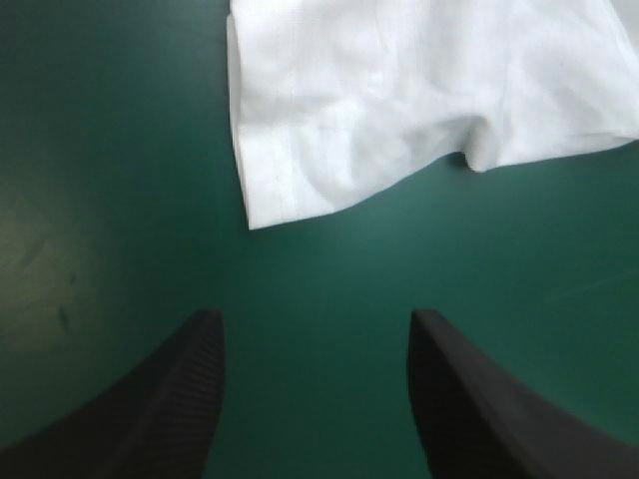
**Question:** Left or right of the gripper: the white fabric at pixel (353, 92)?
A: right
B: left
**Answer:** A

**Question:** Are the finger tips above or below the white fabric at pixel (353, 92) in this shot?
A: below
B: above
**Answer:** A

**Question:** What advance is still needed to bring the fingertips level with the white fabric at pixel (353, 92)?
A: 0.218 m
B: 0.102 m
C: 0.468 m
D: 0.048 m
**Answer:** B

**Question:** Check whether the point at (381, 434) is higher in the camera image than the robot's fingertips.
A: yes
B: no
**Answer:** B

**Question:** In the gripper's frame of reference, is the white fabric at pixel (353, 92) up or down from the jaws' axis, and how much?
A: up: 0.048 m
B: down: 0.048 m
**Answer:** A

